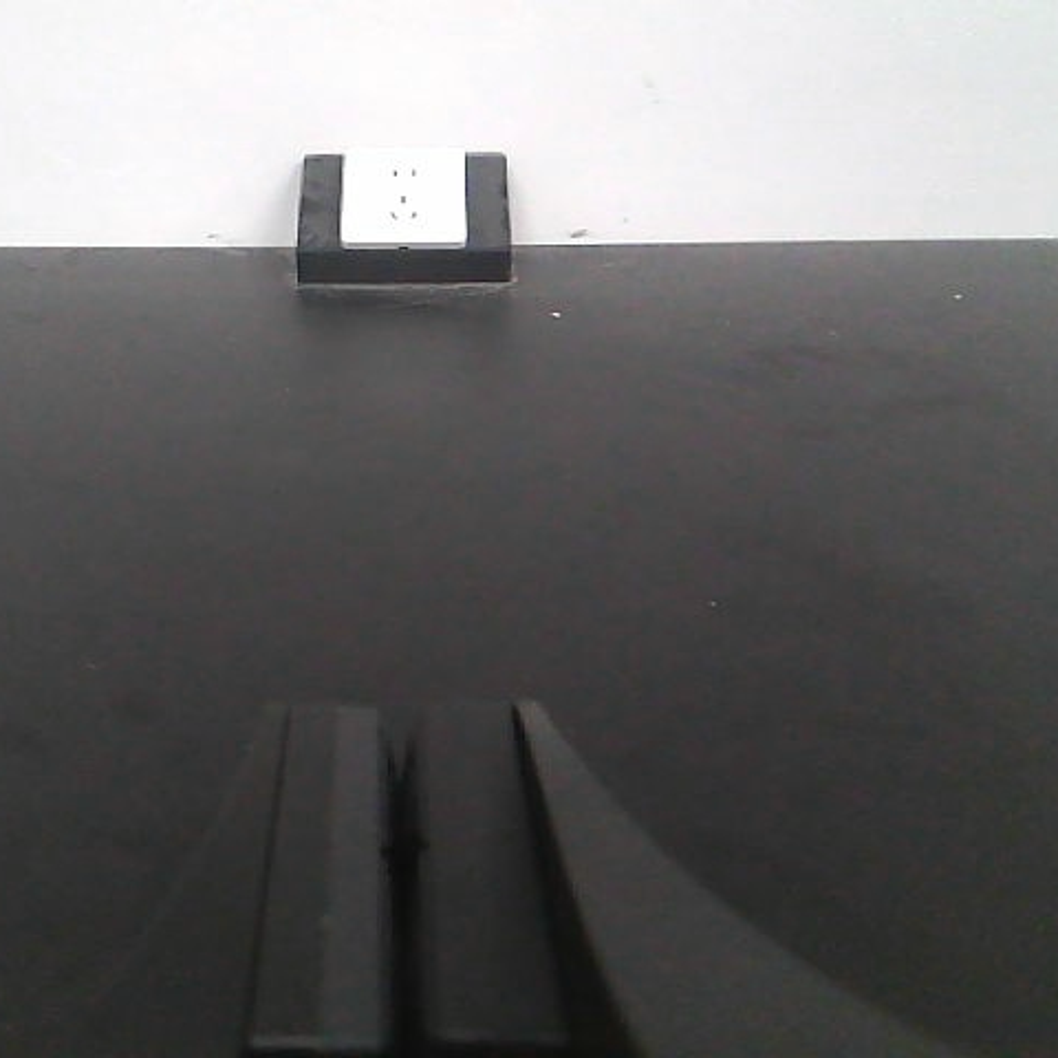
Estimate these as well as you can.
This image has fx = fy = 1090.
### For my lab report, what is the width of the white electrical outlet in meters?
0.086

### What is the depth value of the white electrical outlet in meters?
0.762

